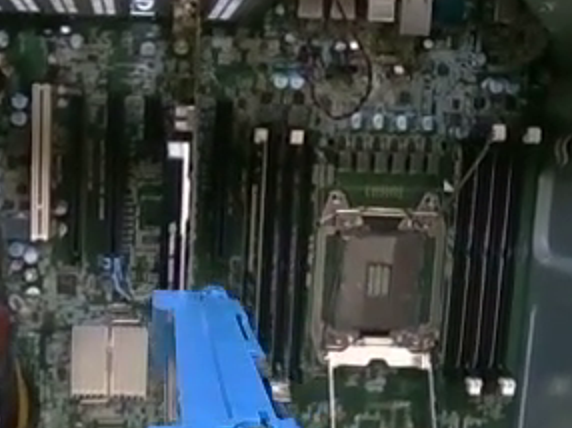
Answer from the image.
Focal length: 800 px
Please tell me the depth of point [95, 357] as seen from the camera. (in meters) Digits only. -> 0.444
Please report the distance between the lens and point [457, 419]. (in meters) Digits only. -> 0.501
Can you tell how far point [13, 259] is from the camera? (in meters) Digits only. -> 0.437
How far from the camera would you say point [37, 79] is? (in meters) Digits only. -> 0.434
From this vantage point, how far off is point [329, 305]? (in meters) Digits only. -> 0.476
